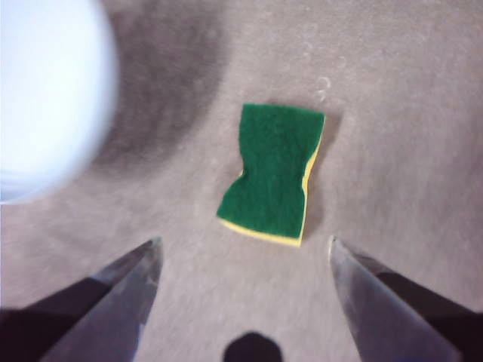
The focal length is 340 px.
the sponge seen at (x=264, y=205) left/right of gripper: right
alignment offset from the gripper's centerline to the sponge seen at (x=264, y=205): 13 millimetres right / 35 millimetres down
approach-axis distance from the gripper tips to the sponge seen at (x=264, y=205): 111 millimetres
